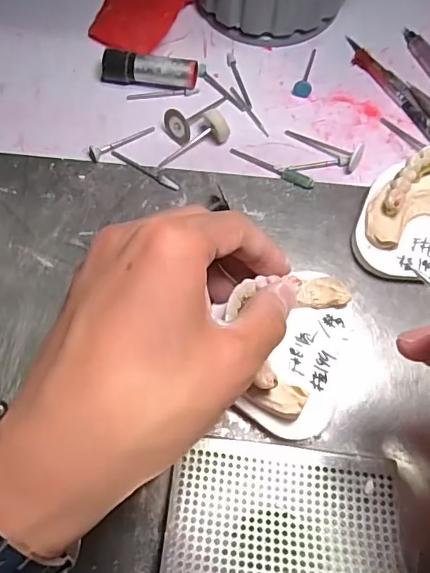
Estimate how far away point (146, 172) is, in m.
0.29
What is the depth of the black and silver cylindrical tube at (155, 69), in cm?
31.4
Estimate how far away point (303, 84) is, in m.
0.32
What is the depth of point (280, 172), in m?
0.29
